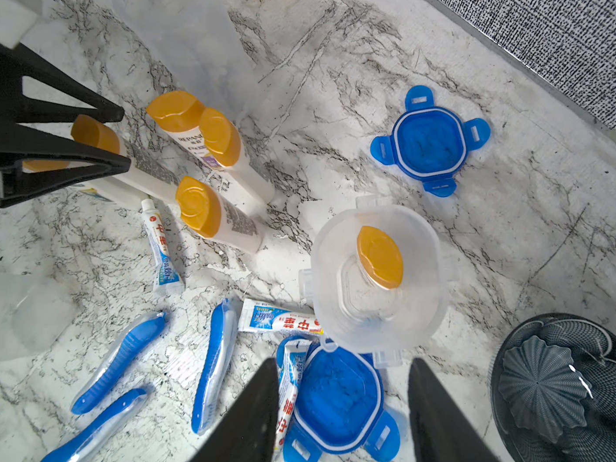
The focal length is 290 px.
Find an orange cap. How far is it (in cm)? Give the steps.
Position in the image: (176, 110)
Opposite edges: (160, 127), (193, 96)
Span in the image = sqrt((193 - 160)**2 + (127 - 96)**2) = 45 px
Real span ~ 3.6 cm
Depth = focal length * real span / span in the image = 290 * 3.6 / 45 = 23.2 cm
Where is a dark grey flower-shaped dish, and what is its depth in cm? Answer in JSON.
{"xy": [572, 396], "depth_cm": 24.9}
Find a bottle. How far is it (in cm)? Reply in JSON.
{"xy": [211, 215], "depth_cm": 20.9}
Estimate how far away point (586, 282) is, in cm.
29.1
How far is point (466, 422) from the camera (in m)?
0.068
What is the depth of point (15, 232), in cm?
33.9
